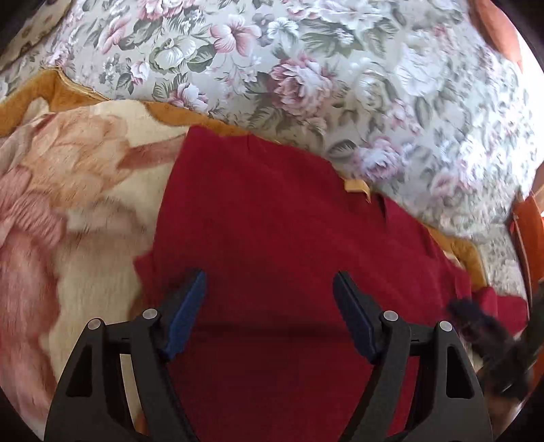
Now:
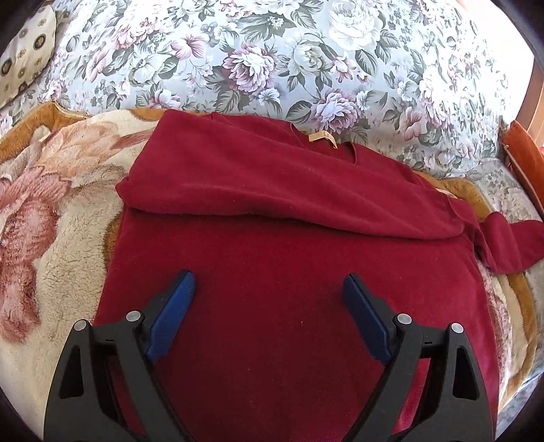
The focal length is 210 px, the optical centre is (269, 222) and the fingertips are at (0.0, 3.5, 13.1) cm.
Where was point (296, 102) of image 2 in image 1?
[342, 140]
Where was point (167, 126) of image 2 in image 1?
[194, 153]
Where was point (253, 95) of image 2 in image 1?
[296, 120]
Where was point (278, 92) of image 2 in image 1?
[326, 124]
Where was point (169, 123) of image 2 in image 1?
[197, 150]
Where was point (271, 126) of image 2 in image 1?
[308, 165]
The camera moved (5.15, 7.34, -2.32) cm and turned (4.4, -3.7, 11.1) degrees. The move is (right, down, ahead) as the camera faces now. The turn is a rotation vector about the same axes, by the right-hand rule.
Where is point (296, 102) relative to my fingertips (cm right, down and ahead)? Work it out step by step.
Same point in image 1: (342, 140)
Lens distortion: noticeable, but triangulation still works here
Without the rotation = (342, 140) rotated by (-4.4, 3.7, -11.1) degrees = (339, 143)
Shift in x = 339 − 296 = 43 px
Pixels from centre = 339 − 269 = 70 px
Depth = (focal length × move right − pixels from centre × move ahead) ÷ shift = (210 × 5.15 − 70 × (-2.32)) ÷ 43 = (1081.5 − (-162.4)) ÷ 43 = 1243.9 ÷ 43 = 28.9 cm
Right of the camera ≈ 4.3 cm
Down from the camera ≈ -18.8 cm
Offset = (right, down, depth) − fingertips = (4.3, -18.8, 28.9) − (0.0, 3.5, 13.1) = (4.3, -22.3, 15.8) cm
Between the fingers? no
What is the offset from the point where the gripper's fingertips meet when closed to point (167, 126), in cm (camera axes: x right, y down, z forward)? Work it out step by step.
Same point in image 1: (194, 153)
Lens distortion: too large to triangulate
Depth ≈ 18.0 cm
Right of the camera ≈ -10.4 cm
Down from the camera ≈ -9.8 cm
Offset = (right, down, depth) − fingertips = (-10.4, -9.8, 18.0) − (0.0, 3.5, 13.1) = (-10.4, -13.3, 4.9) cm
Between the fingers? no
